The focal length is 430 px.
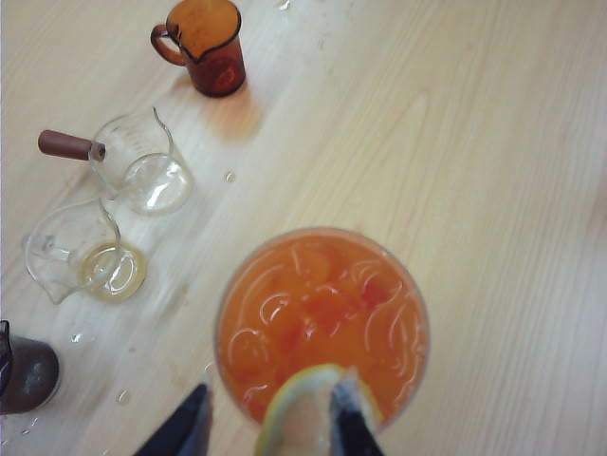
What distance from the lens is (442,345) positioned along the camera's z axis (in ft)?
1.060

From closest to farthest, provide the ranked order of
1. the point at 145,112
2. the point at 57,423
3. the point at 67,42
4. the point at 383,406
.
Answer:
the point at 383,406 → the point at 57,423 → the point at 145,112 → the point at 67,42

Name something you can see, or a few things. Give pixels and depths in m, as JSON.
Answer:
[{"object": "slice", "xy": [289, 418], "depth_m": 0.102}, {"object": "goblet", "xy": [323, 313], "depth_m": 0.150}]

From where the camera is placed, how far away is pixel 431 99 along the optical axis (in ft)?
1.305

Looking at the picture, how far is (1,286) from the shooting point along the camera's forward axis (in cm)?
33.3

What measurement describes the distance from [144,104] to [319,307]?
0.318m

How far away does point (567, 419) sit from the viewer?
307 mm

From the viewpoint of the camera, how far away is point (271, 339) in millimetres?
146

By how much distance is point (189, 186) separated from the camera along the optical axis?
0.365 metres

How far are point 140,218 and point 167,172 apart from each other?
0.045m

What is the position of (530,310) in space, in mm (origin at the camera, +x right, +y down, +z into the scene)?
(168, 62, 333)

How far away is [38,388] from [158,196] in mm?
162

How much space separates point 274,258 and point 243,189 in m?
0.220

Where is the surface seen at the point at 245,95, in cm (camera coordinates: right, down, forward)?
(-6.1, -12.3, 39.7)

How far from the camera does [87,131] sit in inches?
15.02

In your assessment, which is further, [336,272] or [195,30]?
[195,30]

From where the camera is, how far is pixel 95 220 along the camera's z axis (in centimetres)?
35.3

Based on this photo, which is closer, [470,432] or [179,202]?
[470,432]
